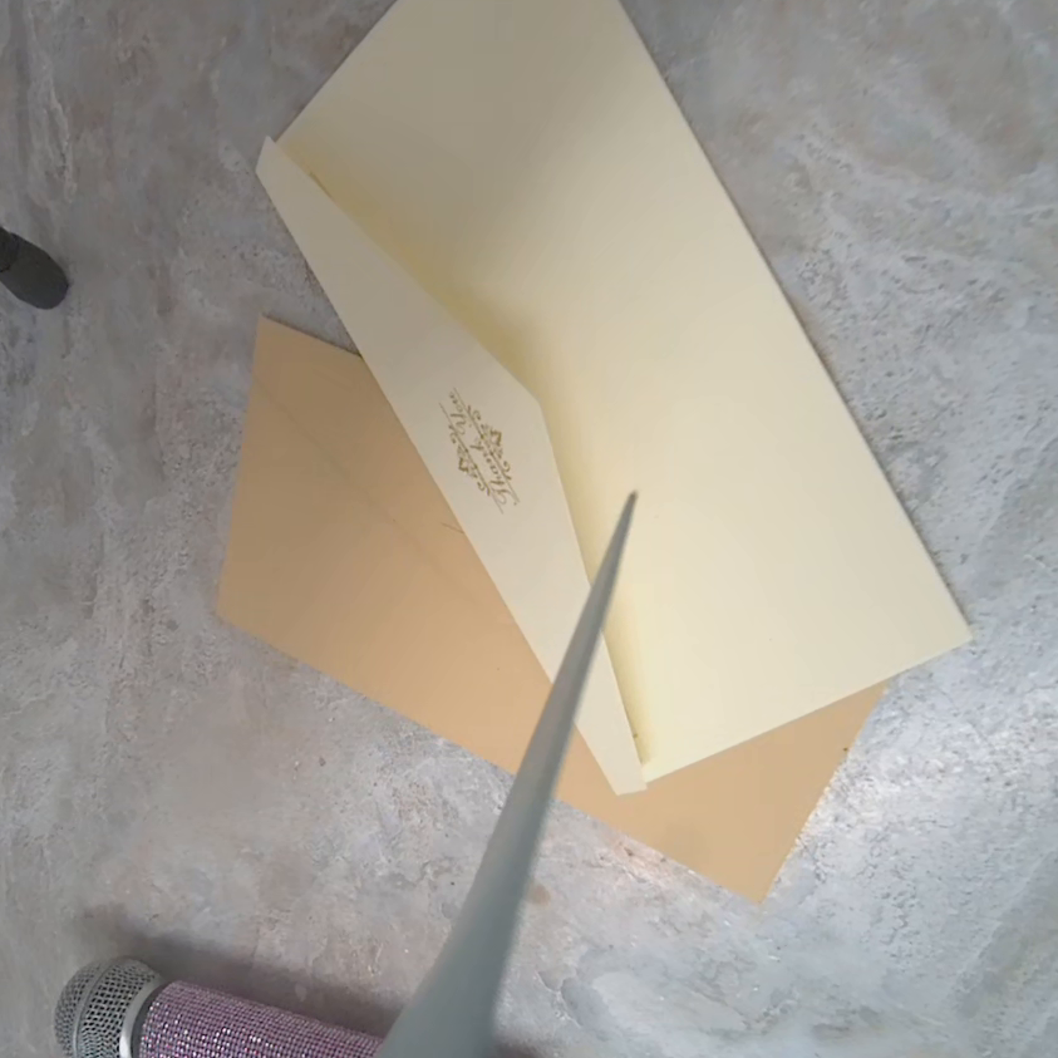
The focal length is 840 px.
<question>Along whichever side is longest, how long is the cream envelope near (511, 216), in centimeters? Digits only.</question>
<answer>22.5</answer>
<question>What's the minimum gripper opening that fits around the cream envelope near (511, 216), in centimeters? Digits only.</question>
<answer>11.3</answer>
<question>Need depth of the glittery pink microphone from the camera. In centimeters, please. Digits only.</question>
<answer>36.5</answer>
